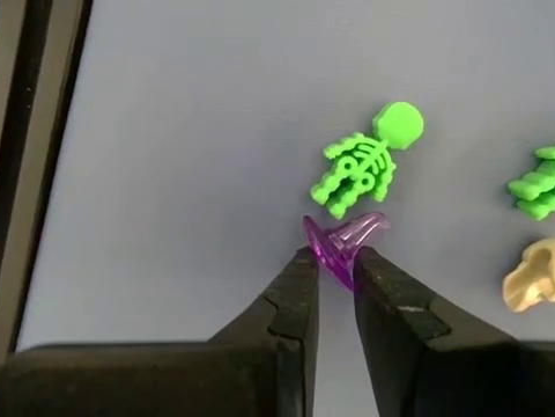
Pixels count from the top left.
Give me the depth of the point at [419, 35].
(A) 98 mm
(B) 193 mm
(A) 98 mm
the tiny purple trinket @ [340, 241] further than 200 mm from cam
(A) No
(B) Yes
(A) No
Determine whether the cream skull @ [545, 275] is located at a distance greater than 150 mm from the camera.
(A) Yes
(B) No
(B) No
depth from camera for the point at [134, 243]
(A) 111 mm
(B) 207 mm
(A) 111 mm
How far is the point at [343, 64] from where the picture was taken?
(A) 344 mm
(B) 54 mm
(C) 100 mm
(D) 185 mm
(C) 100 mm
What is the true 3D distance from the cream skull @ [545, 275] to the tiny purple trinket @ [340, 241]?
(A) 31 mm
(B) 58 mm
(B) 58 mm
